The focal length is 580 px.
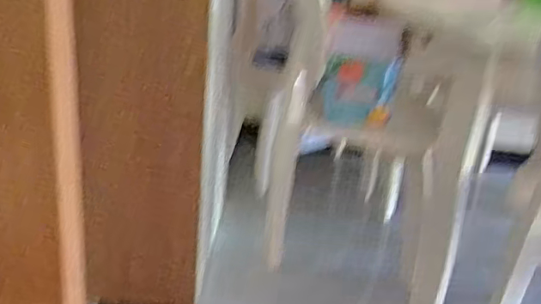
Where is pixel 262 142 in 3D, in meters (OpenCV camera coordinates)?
(-0.026, -0.032, 1.877)

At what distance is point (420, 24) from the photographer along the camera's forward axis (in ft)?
4.467

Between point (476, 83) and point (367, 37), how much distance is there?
289mm

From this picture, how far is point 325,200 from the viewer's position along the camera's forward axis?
2237mm

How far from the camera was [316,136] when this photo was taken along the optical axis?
1.536 m

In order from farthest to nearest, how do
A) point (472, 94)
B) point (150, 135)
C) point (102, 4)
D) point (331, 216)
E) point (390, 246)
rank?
1. point (331, 216)
2. point (390, 246)
3. point (472, 94)
4. point (150, 135)
5. point (102, 4)

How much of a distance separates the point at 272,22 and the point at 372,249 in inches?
33.24

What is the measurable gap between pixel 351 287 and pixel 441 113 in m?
0.859

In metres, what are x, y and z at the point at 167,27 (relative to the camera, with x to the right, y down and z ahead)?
(-0.196, -0.237, 1.096)

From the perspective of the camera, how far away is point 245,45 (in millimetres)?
1968

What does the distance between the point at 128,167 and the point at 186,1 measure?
0.346 m

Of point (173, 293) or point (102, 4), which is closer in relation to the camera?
point (102, 4)

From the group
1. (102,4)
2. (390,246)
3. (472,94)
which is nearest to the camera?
(102,4)

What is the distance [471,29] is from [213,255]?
942 mm

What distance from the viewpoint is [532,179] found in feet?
3.727

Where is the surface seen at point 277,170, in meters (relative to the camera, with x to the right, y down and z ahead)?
(0.020, 0.050, 1.556)

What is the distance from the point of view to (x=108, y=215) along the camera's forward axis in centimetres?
115.8

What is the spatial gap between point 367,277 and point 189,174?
3.219 feet

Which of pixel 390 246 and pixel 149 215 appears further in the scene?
pixel 390 246

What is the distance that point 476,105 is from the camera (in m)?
1.273

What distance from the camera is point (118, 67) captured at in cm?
108.9

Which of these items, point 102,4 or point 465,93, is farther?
point 465,93

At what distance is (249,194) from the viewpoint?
194.8cm
